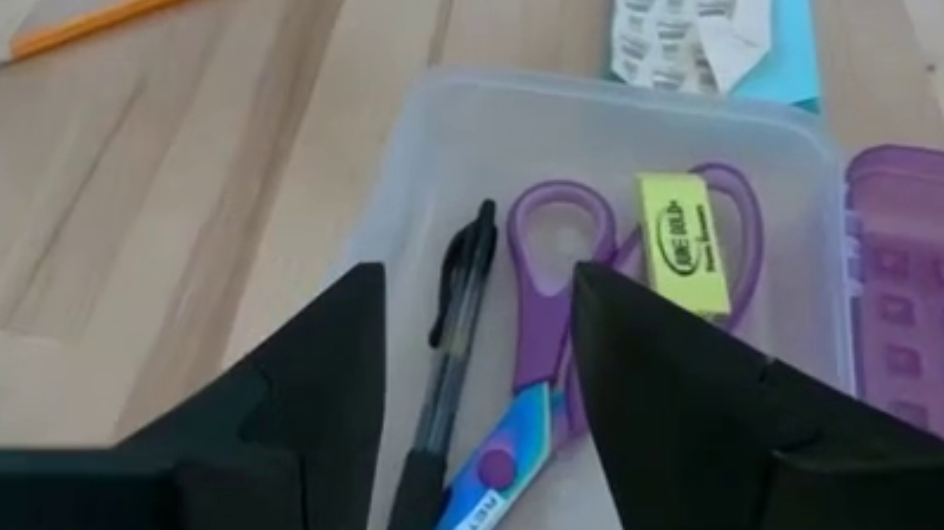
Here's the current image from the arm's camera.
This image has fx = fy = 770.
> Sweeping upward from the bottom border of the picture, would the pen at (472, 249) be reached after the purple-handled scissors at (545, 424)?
Yes
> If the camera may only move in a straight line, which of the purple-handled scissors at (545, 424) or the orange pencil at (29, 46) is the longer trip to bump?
The orange pencil
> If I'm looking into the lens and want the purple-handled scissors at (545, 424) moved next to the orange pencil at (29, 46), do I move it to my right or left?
Right
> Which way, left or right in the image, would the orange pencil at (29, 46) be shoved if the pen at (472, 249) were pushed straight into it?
Left
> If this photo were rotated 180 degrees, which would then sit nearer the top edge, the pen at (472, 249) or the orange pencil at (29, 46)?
The pen
